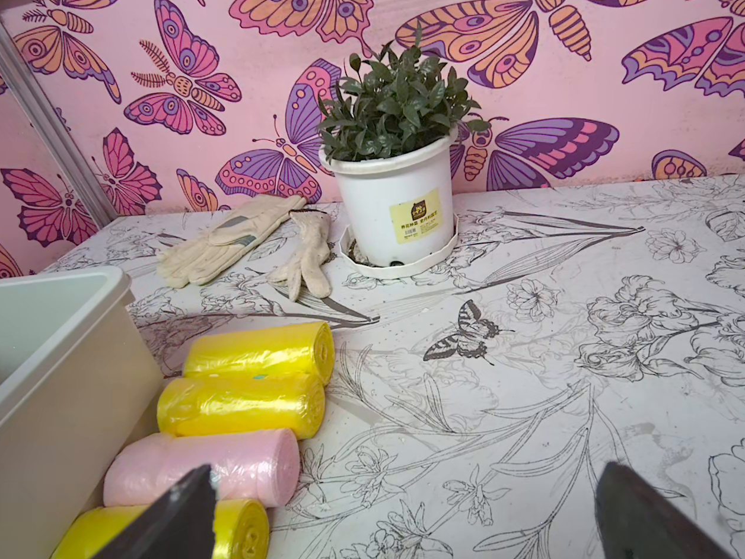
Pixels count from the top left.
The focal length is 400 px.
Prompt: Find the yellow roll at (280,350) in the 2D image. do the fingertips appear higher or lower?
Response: lower

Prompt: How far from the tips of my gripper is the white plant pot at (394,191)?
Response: approximately 14.5 inches

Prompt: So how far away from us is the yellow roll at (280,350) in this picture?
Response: approximately 14.2 inches

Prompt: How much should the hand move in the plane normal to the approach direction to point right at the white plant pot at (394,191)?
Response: 0.7 inches left, 1.7 inches down

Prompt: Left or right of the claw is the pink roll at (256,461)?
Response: left

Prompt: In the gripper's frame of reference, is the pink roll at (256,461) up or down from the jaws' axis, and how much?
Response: 6.1 inches down

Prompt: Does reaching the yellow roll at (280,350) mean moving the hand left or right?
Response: left

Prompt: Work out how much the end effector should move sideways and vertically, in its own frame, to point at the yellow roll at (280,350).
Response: 4.6 inches left, 5.4 inches down

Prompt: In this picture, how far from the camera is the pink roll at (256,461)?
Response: approximately 11.1 inches

